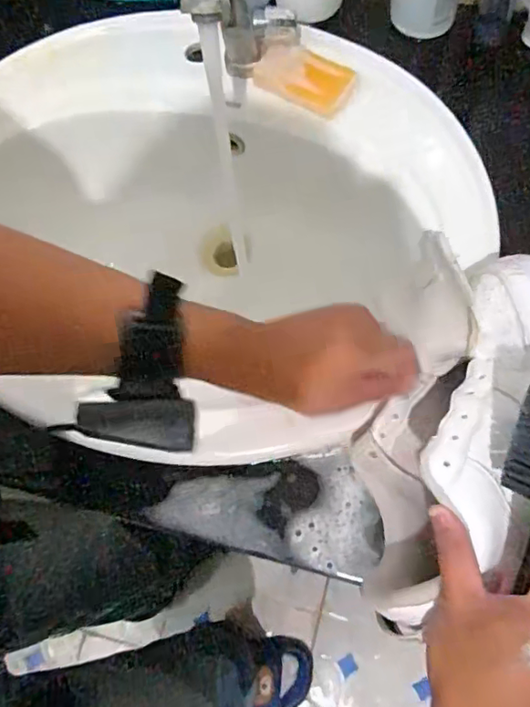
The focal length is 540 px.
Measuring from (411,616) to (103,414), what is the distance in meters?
0.216

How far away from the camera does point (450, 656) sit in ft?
0.905

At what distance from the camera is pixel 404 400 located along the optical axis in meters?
0.401

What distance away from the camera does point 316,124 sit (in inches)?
20.22

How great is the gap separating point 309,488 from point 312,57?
40.6 centimetres

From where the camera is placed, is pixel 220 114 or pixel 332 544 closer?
pixel 332 544

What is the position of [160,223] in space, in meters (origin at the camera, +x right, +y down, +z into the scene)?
(-0.121, -0.154, 0.650)

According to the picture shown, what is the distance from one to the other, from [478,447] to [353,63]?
394 mm

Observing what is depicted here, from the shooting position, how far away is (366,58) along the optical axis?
515 mm

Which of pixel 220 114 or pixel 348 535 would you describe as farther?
pixel 220 114

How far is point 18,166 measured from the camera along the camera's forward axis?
0.580m

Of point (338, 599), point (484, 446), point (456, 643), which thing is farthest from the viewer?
point (338, 599)

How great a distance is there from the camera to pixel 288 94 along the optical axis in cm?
51.5

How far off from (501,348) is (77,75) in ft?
1.595

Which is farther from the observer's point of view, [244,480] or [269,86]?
[269,86]

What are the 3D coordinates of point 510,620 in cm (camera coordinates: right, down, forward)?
(12.5, 13.5, 26.6)

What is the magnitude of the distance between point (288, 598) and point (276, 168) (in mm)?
858

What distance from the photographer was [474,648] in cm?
26.9

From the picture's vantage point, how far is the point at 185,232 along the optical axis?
25.79 inches

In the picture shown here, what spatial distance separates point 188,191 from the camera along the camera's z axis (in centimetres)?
62.2

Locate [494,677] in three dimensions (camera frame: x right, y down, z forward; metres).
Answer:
(0.111, 0.156, 0.255)

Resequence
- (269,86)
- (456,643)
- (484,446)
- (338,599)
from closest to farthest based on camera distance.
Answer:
(456,643)
(484,446)
(269,86)
(338,599)

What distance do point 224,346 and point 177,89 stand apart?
0.329 meters
